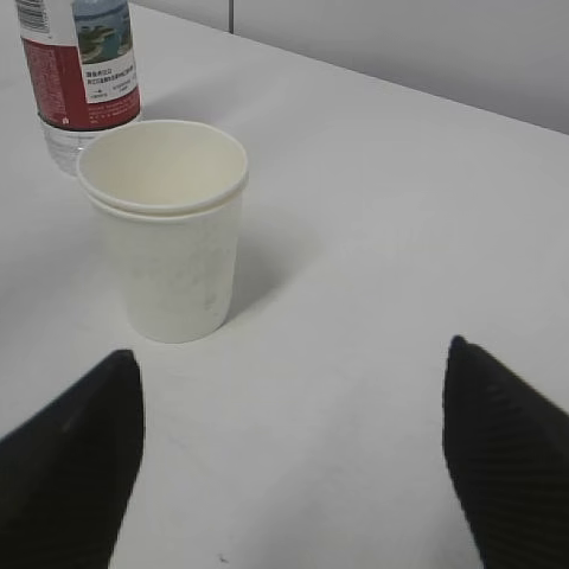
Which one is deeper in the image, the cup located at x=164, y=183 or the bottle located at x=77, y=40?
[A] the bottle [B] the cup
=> [A]
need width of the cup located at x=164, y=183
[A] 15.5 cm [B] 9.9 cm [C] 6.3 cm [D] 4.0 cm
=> [C]
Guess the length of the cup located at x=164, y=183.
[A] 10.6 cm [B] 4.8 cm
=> [A]
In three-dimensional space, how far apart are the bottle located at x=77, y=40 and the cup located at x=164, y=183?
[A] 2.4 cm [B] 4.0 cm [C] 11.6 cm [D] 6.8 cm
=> [C]
